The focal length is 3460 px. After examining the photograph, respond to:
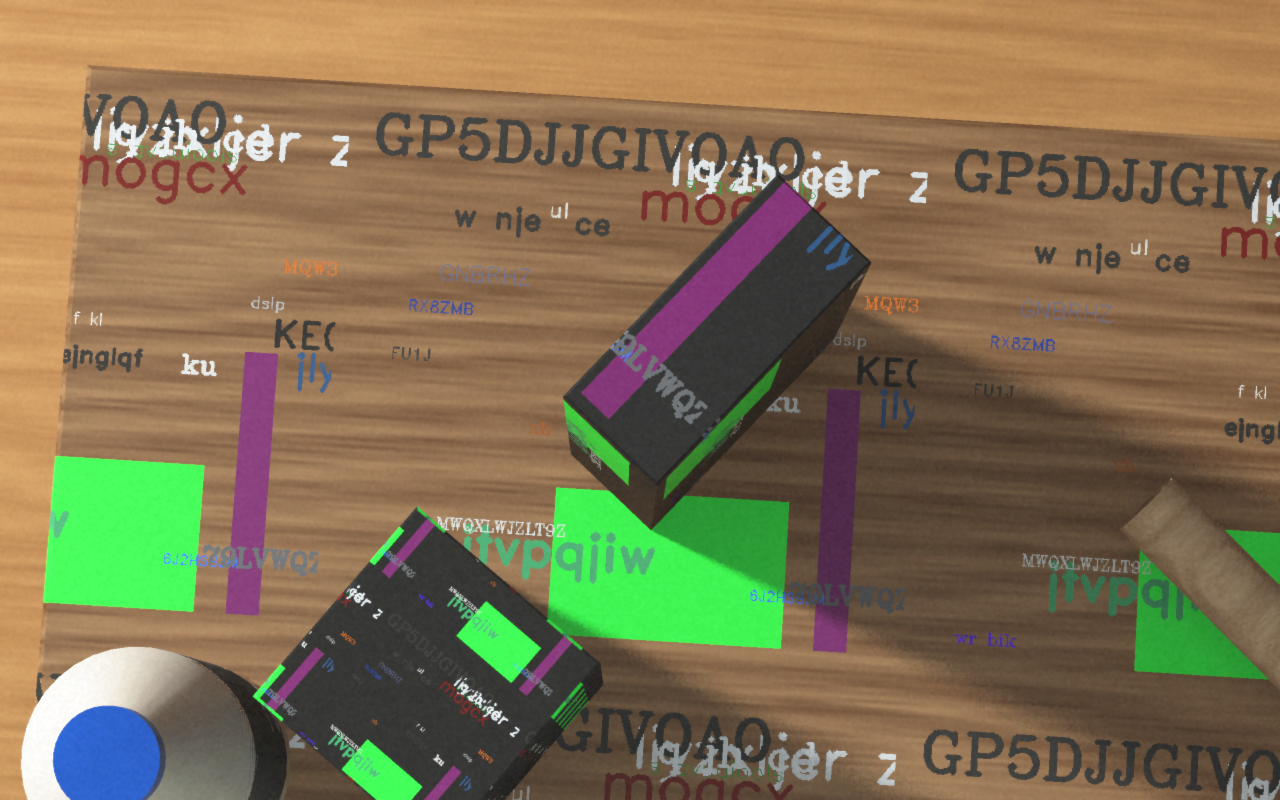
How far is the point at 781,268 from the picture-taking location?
1.000m

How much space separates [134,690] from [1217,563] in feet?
1.202

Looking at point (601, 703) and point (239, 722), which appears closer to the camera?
point (239, 722)

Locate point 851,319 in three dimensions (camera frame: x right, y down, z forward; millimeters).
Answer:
(72, -27, 1177)

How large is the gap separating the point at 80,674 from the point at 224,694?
4.3cm

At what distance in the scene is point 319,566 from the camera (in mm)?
1167

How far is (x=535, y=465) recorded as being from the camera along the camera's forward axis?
3.843ft

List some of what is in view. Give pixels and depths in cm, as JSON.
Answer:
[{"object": "bottle", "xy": [153, 733], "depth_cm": 96.9}]

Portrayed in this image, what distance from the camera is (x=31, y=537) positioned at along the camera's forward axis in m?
1.837

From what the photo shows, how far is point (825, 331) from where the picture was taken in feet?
3.574

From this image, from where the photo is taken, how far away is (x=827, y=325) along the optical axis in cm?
107.1

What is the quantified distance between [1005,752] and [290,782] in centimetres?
24.0

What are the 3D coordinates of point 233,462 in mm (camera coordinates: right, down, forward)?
(-137, 21, 1171)

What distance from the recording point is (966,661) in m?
1.165

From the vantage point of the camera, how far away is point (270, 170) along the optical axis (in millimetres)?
1182

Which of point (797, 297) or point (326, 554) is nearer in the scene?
point (797, 297)

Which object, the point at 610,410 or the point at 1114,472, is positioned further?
the point at 1114,472
